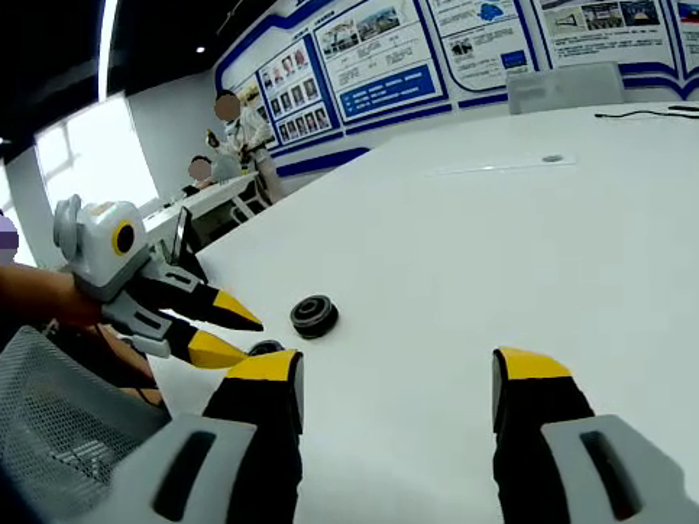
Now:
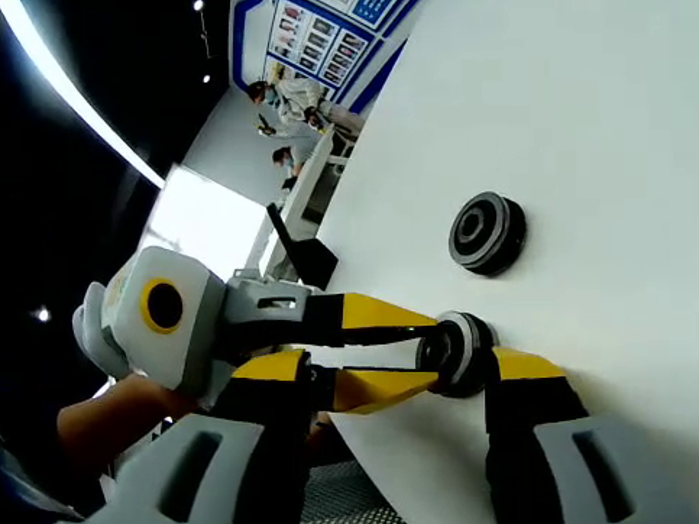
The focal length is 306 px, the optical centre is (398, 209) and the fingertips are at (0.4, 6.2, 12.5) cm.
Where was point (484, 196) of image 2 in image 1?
[323, 297]
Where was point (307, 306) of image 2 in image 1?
[196, 287]
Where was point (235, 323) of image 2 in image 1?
[145, 277]
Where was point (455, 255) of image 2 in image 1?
[292, 315]
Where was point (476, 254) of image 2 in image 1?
[302, 320]
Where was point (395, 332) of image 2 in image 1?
[244, 322]
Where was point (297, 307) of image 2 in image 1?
[190, 285]
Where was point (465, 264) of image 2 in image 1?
[294, 322]
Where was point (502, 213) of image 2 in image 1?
[326, 310]
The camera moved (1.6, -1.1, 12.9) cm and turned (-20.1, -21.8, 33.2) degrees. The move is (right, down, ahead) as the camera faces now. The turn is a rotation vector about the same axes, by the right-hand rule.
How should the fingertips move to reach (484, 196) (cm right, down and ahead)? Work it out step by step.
Match in image 1: (323, 297)
Lens distortion: too large to triangulate
Estimated depth ~ 16.0 cm
Right of the camera = (x - centre x) * depth / focal length = (484 - 398) * 16.0 / 306 = 4.5 cm
Down from the camera = (y - centre y) * depth / focal length = (196 - 209) * 16.0 / 306 = -0.7 cm
From the fingertips = (right, down, depth) - fingertips = (4.5, -0.7, 16.0) - (0.4, 6.2, 12.5) = (4.1, -6.9, 3.5) cm
Between the fingers? no
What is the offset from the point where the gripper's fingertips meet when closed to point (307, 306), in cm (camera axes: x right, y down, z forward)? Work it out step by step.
Match in image 1: (196, 287)
Lens distortion: too large to triangulate
Estimated depth ~ 15.0 cm
Right of the camera ~ -4.8 cm
Down from the camera ~ 5.1 cm
From the fingertips = (right, down, depth) - fingertips = (-4.8, 5.1, 15.0) - (0.4, 6.2, 12.5) = (-5.2, -1.1, 2.5) cm
Between the fingers? no
